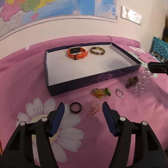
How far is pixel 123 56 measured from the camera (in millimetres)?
288

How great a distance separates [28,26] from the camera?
0.672 ft

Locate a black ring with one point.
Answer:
(75, 106)

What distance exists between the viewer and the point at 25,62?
0.23 m

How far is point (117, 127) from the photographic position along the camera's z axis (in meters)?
0.07

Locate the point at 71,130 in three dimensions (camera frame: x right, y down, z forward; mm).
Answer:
(-21, 77, 114)

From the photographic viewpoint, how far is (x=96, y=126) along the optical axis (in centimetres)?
12.0

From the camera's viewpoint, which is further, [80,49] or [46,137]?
[80,49]

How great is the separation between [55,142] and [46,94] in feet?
0.33

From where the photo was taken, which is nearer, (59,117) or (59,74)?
(59,117)

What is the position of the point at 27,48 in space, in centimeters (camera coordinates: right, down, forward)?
(-24.9, -15.6, 26.2)

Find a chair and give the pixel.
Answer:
[160,48]

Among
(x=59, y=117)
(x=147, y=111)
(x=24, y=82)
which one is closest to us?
(x=59, y=117)

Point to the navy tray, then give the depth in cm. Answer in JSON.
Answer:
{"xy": [90, 80], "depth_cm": 17.0}

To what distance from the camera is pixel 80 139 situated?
104 millimetres

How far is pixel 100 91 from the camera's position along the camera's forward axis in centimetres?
16.4

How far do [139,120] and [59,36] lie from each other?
41.4 cm

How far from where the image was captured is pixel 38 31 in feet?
0.82

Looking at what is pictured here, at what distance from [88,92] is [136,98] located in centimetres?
11.8

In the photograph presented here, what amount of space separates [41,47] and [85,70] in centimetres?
23.8
